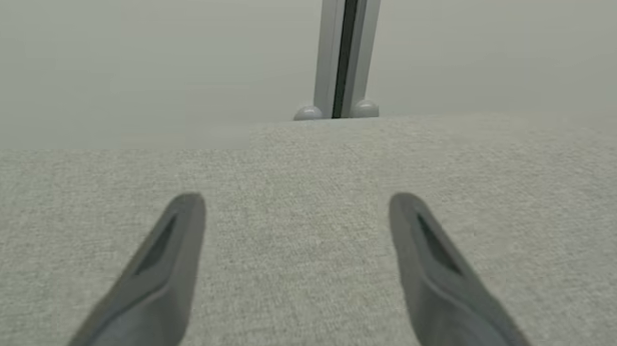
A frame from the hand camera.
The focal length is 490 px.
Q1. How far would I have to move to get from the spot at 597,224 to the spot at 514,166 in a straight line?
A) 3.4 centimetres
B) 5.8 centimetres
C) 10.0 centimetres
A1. B)

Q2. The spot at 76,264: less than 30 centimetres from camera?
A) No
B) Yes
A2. B)

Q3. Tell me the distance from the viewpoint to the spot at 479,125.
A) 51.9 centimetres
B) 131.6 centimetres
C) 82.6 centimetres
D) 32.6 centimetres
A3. D)

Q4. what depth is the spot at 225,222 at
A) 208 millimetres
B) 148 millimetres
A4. A)

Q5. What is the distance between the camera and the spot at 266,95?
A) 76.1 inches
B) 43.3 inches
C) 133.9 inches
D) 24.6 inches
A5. D)

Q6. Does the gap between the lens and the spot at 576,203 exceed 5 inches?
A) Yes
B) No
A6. A)

